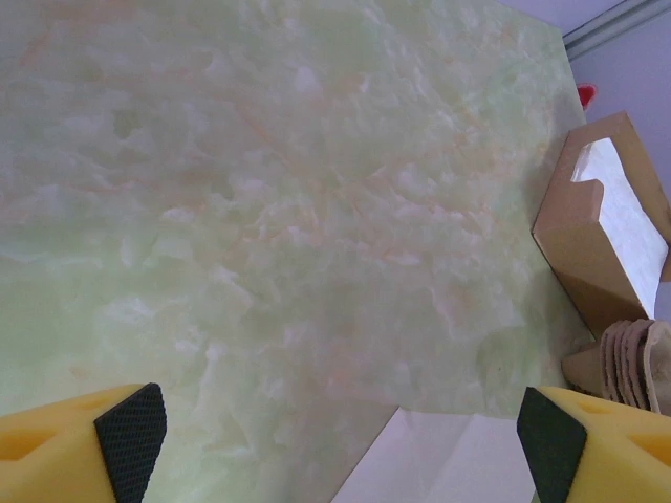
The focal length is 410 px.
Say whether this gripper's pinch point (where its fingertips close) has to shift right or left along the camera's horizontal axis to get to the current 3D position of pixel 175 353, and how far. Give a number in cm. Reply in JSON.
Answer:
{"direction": "left", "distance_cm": 6.9}

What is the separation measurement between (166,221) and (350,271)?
0.347ft

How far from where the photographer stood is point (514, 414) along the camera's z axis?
31.4 cm

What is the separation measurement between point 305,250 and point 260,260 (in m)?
0.03

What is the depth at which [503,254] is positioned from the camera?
349mm

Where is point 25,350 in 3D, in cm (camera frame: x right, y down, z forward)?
(-10.9, 3.5, 14.3)

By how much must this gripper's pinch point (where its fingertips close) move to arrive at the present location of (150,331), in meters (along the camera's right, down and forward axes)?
(-0.077, 0.003, 0.074)

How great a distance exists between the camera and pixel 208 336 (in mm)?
183

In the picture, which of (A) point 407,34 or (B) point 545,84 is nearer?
(A) point 407,34

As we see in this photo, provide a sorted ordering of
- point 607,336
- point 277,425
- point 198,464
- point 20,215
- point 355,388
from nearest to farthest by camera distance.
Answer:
point 20,215 → point 198,464 → point 277,425 → point 355,388 → point 607,336

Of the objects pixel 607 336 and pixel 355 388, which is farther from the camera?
pixel 607 336

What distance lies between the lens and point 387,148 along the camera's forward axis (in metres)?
0.28

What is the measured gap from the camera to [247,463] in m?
0.18

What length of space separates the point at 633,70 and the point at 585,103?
0.217 feet

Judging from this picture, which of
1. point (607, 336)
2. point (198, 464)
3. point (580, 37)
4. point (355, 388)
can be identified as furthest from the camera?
point (580, 37)

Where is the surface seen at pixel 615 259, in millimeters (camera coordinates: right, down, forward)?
(242, 7, 352)

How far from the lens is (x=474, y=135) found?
35.7 cm

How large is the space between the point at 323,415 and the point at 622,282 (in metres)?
0.31

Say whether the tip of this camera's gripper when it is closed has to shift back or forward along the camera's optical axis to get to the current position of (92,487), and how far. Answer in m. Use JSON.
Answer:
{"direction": "back", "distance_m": 0.022}

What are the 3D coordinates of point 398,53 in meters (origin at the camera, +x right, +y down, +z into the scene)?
(0.048, -0.150, 0.312)

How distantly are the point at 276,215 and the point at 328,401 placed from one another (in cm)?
10.2

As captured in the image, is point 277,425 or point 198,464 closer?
point 198,464

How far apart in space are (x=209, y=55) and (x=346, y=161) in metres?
0.10

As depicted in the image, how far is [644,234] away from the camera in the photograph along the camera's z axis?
0.50 meters

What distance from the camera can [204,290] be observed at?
0.610ft

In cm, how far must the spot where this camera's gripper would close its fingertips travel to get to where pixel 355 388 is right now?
14.0

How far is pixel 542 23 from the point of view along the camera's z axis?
509 mm
